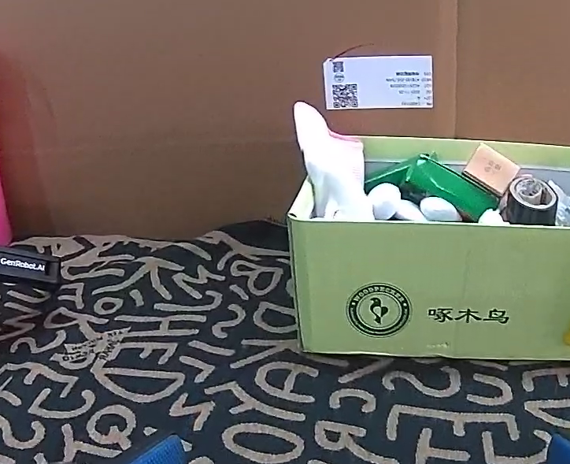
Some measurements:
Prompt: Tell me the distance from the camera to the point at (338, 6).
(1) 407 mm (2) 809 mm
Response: 1

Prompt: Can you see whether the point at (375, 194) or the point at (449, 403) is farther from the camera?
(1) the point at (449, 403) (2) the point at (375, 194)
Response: 2

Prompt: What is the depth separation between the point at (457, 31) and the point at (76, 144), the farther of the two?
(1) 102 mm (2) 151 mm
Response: 1

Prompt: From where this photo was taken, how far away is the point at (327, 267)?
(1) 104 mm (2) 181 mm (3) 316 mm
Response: 3

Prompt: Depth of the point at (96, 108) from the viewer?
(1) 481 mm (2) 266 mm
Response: 1

